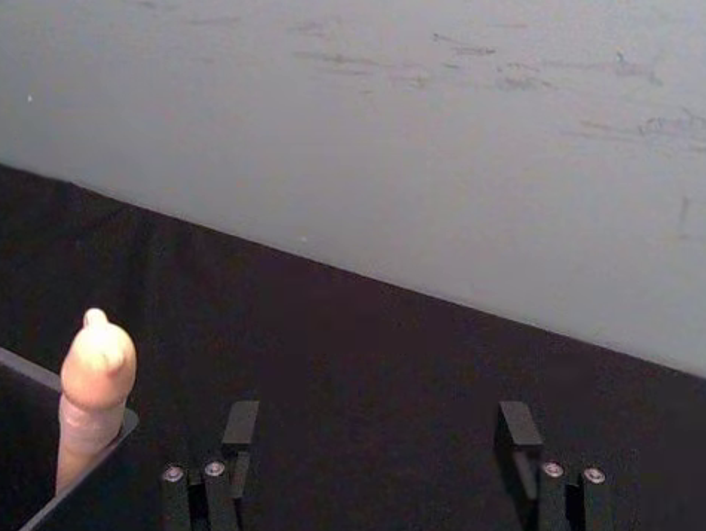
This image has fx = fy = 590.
Depth reading at pixel (x=555, y=42)? Write numbers in words.

Thirty-three centimetres.

Work out which of pixel (x=147, y=173) and pixel (x=306, y=353) is closer to the camera.

Pixel (x=306, y=353).

distance camera pixel (x=186, y=357)
Write numbers in words.

Thirty-seven centimetres.

